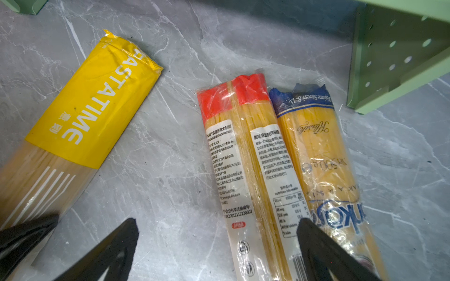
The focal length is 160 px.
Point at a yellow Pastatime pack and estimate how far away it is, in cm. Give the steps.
Location: (78, 129)
Edges: (59, 156), (134, 44)
Size in the image = √((134 - 59)² + (156 - 44)²) = 135 px
Actual size ≈ 15.0 cm
Depth = focal length × actual size / size in the image = 160 × 15.0 / 135 = 17.8 cm
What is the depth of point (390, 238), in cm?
16.8
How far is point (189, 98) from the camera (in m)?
0.212
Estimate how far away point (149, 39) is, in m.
0.238
